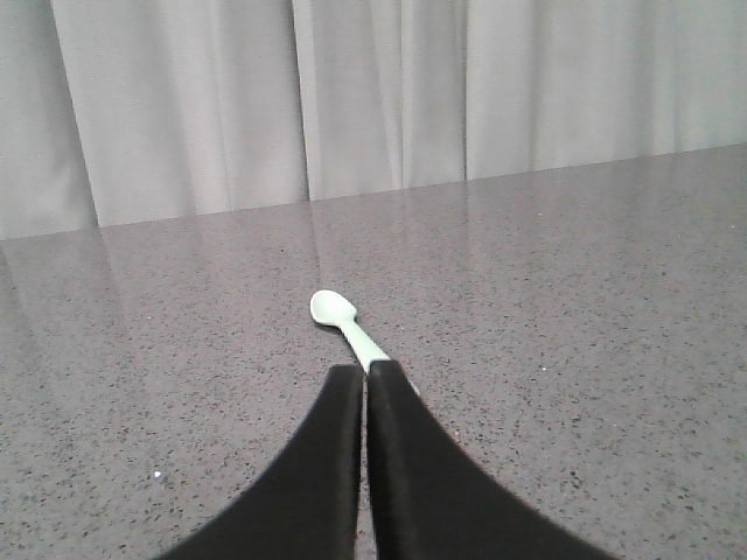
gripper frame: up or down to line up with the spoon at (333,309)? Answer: Move down.
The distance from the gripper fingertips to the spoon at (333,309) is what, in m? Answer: Looks like 0.316 metres.
